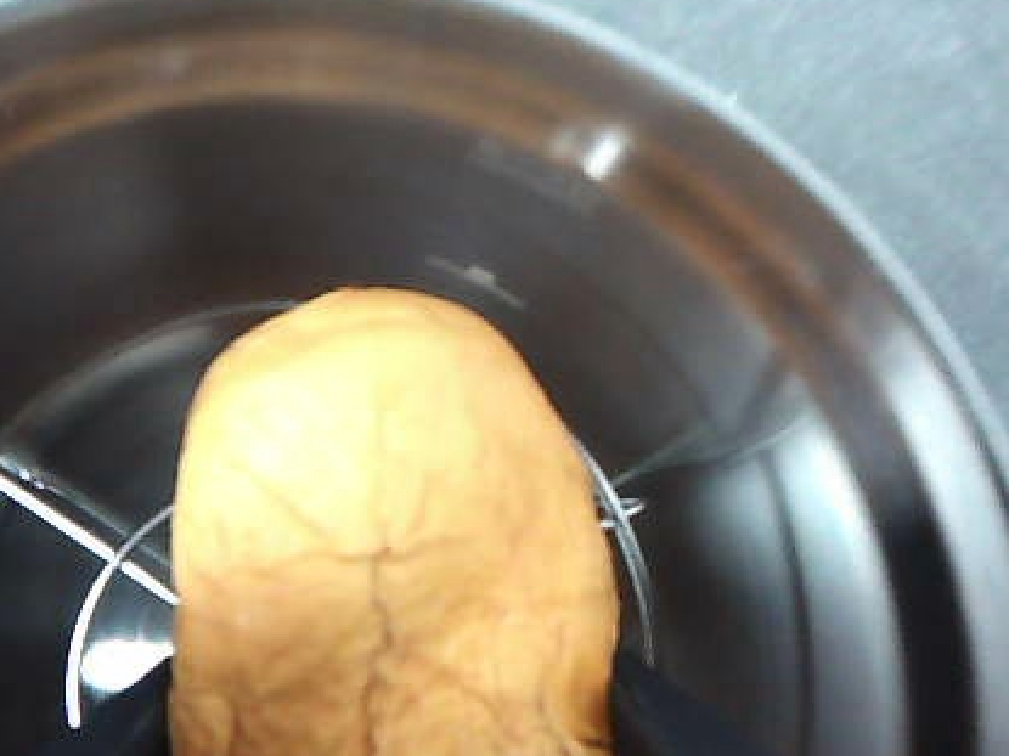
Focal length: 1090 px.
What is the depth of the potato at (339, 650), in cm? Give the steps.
Real size ≈ 4.2 cm
Edges: (176, 650), (613, 650)
Size in the image = 613 - 176 = 437 px
Depth = focal length · real size / size in the image = 1090 · 4.2 / 437 = 10.5 cm
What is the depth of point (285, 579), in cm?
10.0
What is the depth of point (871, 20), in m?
0.28
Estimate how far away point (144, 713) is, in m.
0.10
